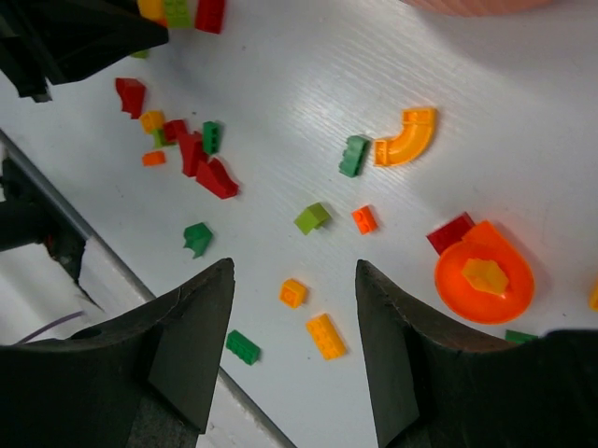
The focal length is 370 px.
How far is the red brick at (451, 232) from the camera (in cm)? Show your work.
Physical size ≈ 2.5 cm
Edge pixels: (433, 245), (471, 218)
Size in the image = √((471 - 433)² + (245 - 218)²) = 47 px
Depth = focal length × physical size / size in the image = 370 × 2.5 / 47 = 19.7 cm
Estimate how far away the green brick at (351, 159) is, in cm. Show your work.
Physical size ≈ 2.5 cm
Edge pixels: (347, 175), (359, 136)
Size in the image = √((359 - 347)² + (175 - 136)²) = 41 px
Depth = focal length × physical size / size in the image = 370 × 2.5 / 41 = 22.6 cm
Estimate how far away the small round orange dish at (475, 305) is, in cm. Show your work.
Physical size ≈ 4.7 cm
Edge pixels: (452, 245), (517, 316)
Size in the image = √((517 - 452)² + (316 - 245)²) = 96 px
Depth = focal length × physical size / size in the image = 370 × 4.7 / 96 = 18.1 cm
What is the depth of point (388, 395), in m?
0.087
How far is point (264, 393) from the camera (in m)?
0.342
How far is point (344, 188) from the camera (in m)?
0.238
